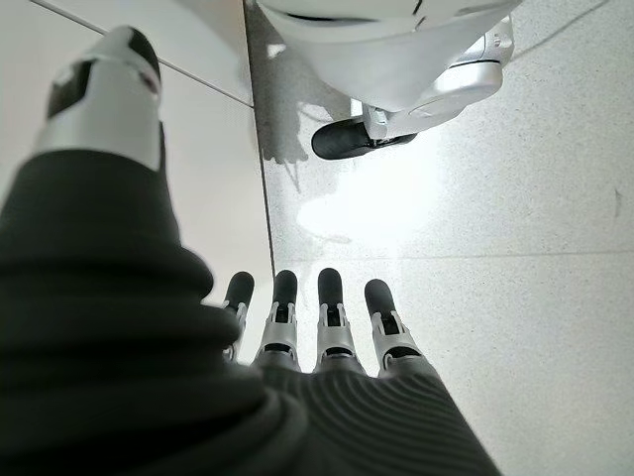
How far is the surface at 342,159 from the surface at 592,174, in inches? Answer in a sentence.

The surface at 342,159 and the surface at 592,174 are 16.7 inches apart.

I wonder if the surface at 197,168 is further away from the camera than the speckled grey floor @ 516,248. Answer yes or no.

no

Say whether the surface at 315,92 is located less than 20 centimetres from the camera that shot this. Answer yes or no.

no

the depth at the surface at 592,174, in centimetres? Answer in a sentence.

The z-distance from the camera to the surface at 592,174 is 55.0 centimetres.

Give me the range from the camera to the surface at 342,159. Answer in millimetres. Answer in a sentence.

The z-distance from the camera to the surface at 342,159 is 583 millimetres.

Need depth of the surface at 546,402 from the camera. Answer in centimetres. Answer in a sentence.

The distance from the camera to the surface at 546,402 is 63.3 centimetres.

